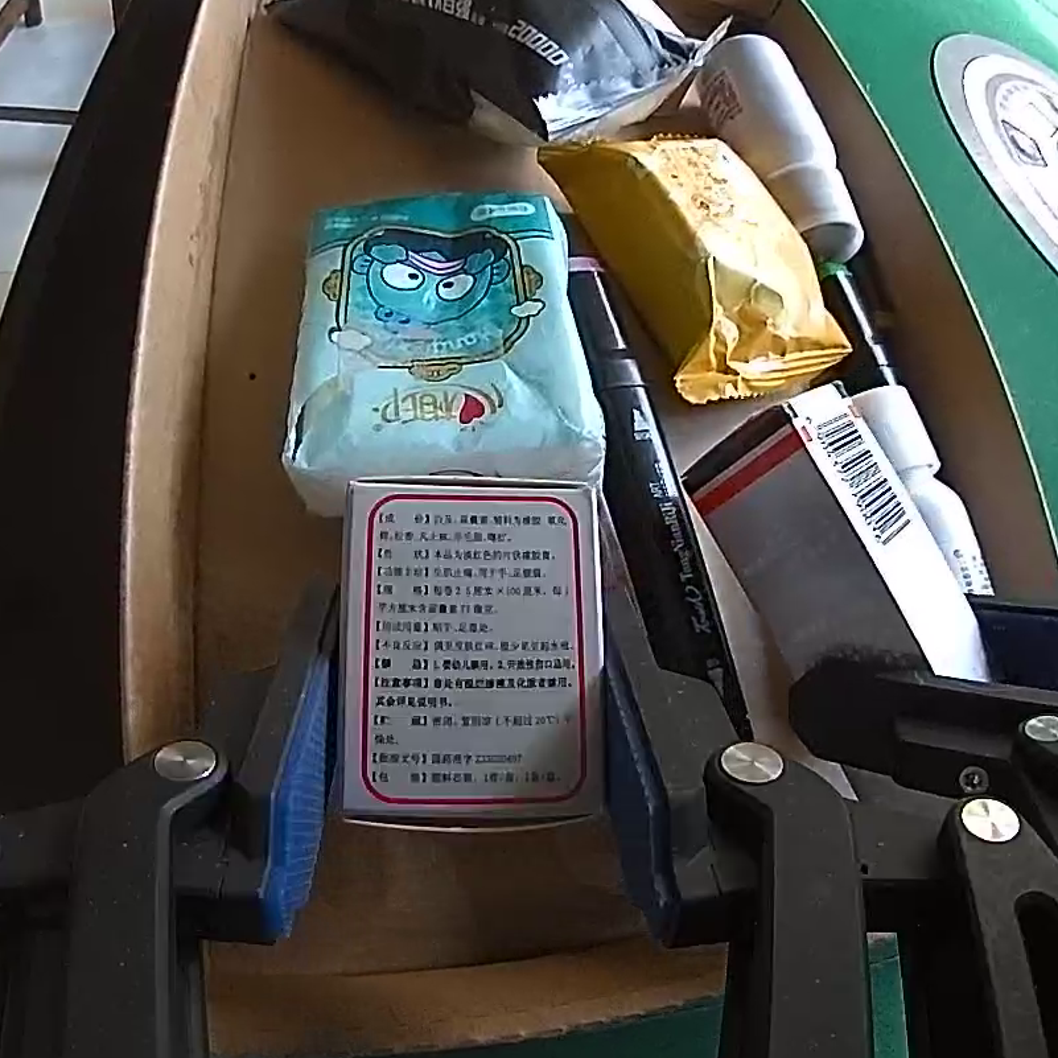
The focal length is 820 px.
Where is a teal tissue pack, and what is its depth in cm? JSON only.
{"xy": [439, 352], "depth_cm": 14.8}
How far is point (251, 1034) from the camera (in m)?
0.091
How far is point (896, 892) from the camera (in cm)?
6.2
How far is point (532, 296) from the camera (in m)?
0.155
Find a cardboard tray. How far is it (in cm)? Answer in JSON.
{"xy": [423, 935], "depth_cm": 13.1}
